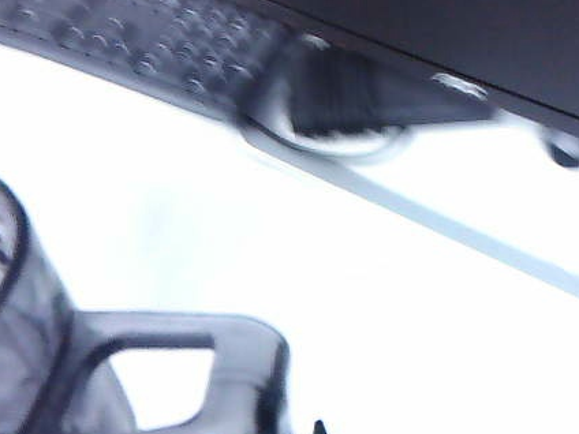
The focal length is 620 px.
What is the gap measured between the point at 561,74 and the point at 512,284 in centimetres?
13.7

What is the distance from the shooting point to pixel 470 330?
0.363 meters

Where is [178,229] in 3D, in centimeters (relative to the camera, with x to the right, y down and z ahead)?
(-7.2, 0.8, 41.4)

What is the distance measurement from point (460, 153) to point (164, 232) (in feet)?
0.682

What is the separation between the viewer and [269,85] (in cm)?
44.1

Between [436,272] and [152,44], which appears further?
[152,44]

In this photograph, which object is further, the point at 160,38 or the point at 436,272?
the point at 160,38

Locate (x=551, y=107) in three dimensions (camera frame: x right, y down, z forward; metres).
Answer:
(0.140, -0.059, 0.320)

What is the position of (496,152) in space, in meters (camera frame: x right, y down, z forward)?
(0.145, -0.046, 0.424)

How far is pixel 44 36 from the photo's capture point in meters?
0.474

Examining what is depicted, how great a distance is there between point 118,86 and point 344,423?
11.58 inches

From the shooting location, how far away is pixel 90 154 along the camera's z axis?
1.468 feet

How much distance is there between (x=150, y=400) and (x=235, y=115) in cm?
18.8

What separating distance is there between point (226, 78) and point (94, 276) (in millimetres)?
156

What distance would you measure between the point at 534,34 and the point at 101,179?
0.293 metres

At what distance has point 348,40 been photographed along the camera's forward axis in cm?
36.1

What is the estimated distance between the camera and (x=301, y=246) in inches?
15.79

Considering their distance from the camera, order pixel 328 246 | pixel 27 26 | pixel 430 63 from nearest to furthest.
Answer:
pixel 430 63, pixel 328 246, pixel 27 26

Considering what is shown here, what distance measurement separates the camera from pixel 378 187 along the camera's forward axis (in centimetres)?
41.2

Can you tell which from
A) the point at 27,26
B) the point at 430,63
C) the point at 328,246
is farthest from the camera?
the point at 27,26

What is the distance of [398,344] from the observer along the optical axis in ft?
1.191

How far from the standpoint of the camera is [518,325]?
362mm

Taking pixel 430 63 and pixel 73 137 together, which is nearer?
pixel 430 63
